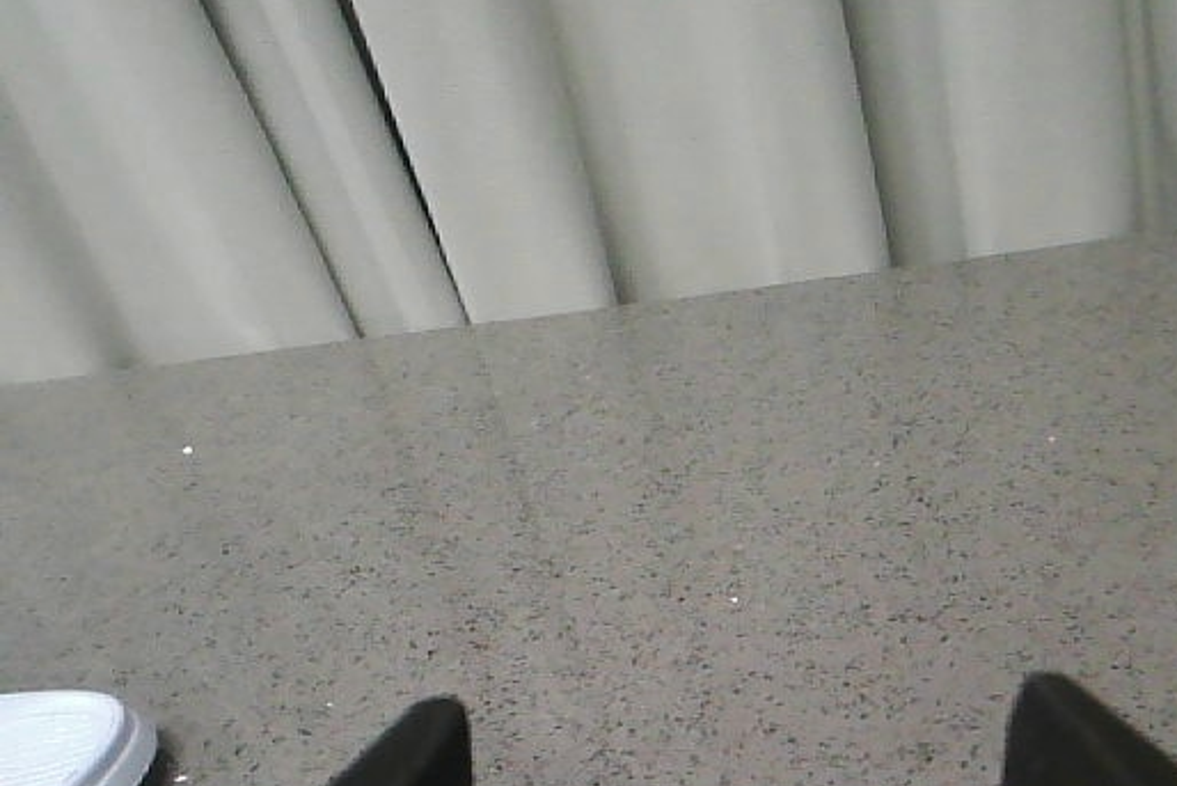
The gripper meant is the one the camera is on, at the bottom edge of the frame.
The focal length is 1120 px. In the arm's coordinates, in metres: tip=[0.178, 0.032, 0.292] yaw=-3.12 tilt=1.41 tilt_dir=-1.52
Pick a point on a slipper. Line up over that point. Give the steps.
Slipper: at (79, 750)
Spot straight below the gripper: below the image
Gap right in the image ≈ -0.255 m
Gap up in the image ≈ 0.201 m
Image right, in the arm's axes = (cos(yaw), sin(yaw)) = (cos(-3.12), sin(-3.12)) = (-1.000, -0.022)
Image up, in the arm's axes = (-sin(yaw), cos(yaw)) = (0.022, -1.000)
Move = gap right × image right + gap up × image up = -0.255 × (-1.000, -0.022) + 0.201 × (0.022, -1.000) = (0.259, -0.195) m
Target = tip + move = (0.178, 0.032) + (0.259, -0.195) = (0.437, -0.163) m
Distance to move = √(0.259² + (-0.195)²) = 0.324 m
Lined up before moving (within 0.02 m)? 0.324 ≥ 0.02, so no
